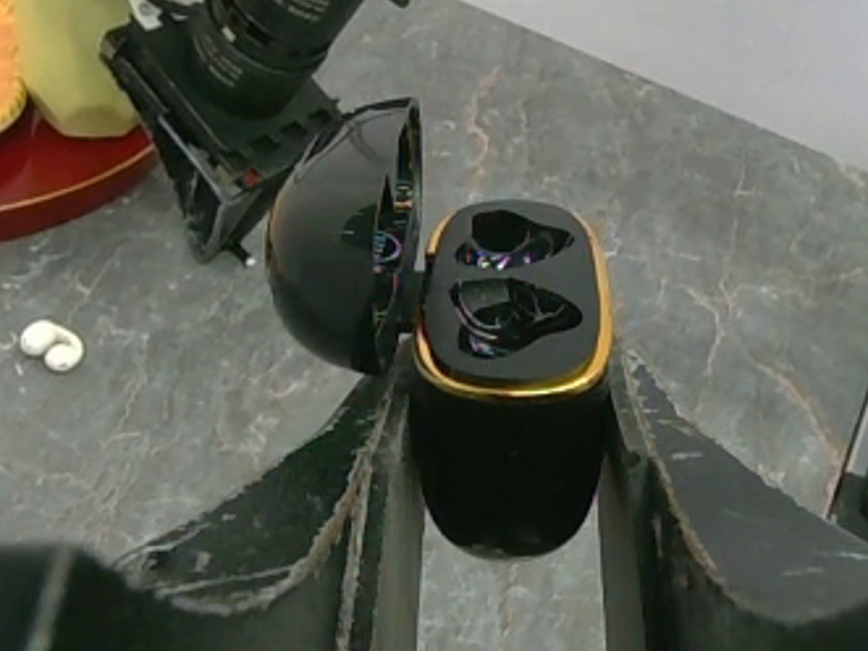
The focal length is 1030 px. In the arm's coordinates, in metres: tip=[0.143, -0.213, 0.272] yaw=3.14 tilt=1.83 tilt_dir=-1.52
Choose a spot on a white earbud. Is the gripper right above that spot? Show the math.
White earbud: at (45, 342)
Going straight down, the gripper lands at: (517, 364)
Error right in the picture ≈ -0.175 m
Error up in the picture ≈ 0.245 m
Picture right, in the arm's axes = (cos(yaw), sin(yaw)) = (cos(3.14), sin(3.14)) = (-1.000, 0.002)
Picture up, in the arm's axes = (-sin(yaw), cos(yaw)) = (-0.002, -1.000)
Move = error right × picture right + error up × picture up = -0.175 × (-1.000, 0.002) + 0.245 × (-0.002, -1.000) = (0.175, -0.245) m
New position = tip + move = (0.143, -0.213) + (0.175, -0.245) = (0.318, -0.458) m
Distance to move = √(0.175² + (-0.245)²) = 0.301 m
Lined up (within 0.02 m)? 0.301 ≥ 0.02, so no
